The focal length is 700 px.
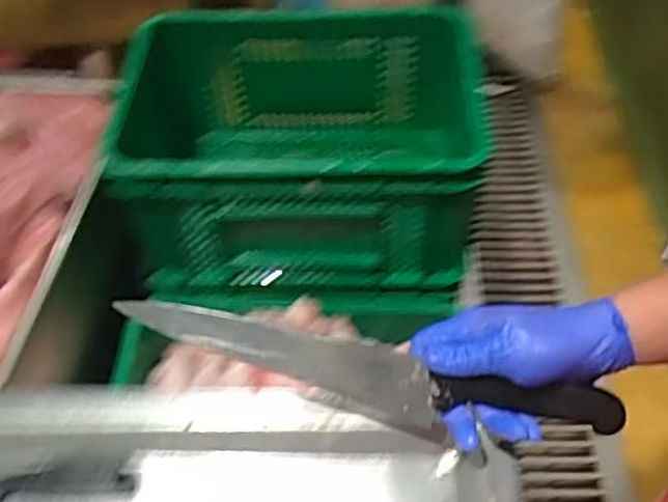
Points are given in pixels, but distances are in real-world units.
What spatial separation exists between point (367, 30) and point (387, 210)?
33.0cm

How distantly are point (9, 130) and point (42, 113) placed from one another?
0.054 metres

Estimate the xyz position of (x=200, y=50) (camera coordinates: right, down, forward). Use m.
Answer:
(-0.216, -0.326, 1.141)

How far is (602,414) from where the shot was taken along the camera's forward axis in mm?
491

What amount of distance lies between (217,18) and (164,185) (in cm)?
33.1

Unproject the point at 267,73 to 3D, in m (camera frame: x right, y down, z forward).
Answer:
(-0.116, -0.307, 1.214)

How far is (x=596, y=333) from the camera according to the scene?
0.454m

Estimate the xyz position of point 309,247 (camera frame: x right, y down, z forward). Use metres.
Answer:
(-0.036, -0.005, 1.044)

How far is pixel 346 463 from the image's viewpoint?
1.831ft

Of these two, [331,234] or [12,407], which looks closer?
[12,407]

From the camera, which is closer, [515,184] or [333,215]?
[333,215]

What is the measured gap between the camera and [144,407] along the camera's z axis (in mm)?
575

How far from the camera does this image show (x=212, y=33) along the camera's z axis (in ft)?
3.645

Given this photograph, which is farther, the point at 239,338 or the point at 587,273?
the point at 587,273

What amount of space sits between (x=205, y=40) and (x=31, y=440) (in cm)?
74.4

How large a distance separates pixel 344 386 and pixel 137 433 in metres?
0.182

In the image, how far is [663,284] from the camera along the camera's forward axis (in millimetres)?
461

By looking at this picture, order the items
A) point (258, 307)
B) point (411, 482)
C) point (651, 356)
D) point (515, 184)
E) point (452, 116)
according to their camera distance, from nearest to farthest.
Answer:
point (651, 356)
point (411, 482)
point (258, 307)
point (452, 116)
point (515, 184)

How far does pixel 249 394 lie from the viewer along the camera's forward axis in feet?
1.907

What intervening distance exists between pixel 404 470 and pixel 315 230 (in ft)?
1.643

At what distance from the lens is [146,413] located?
0.573 meters

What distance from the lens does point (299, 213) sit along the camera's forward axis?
97.4 cm

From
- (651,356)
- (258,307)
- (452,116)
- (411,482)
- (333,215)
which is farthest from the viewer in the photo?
(452,116)
